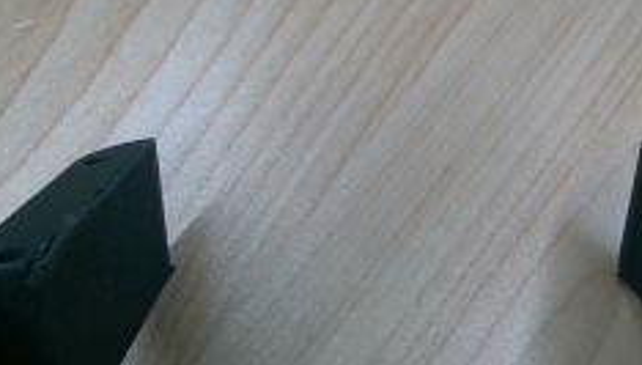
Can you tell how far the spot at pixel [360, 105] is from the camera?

0.117 meters.

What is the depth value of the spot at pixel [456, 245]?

0.104 meters.

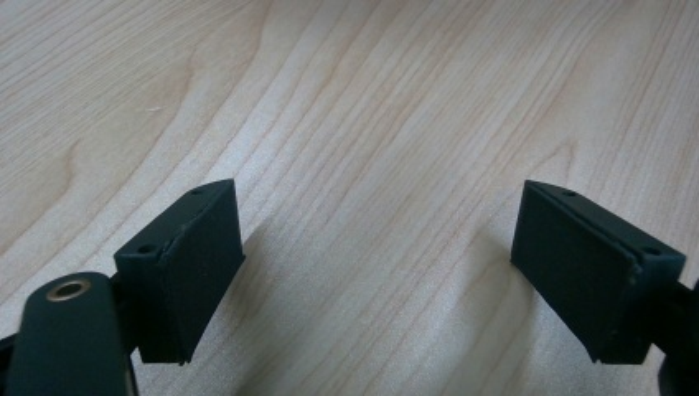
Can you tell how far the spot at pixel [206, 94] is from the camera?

0.129 meters.

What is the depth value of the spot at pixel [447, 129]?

0.123 meters.

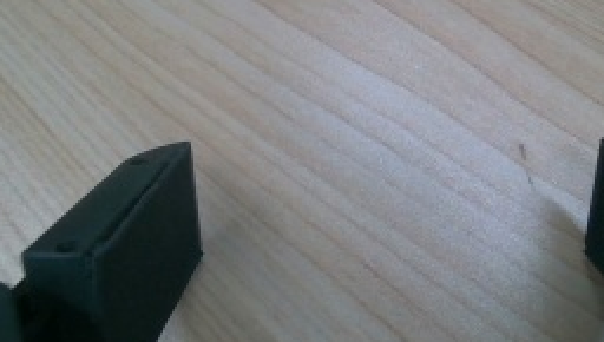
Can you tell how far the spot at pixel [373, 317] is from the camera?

0.097 meters.

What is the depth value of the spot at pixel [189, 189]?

0.087 meters.

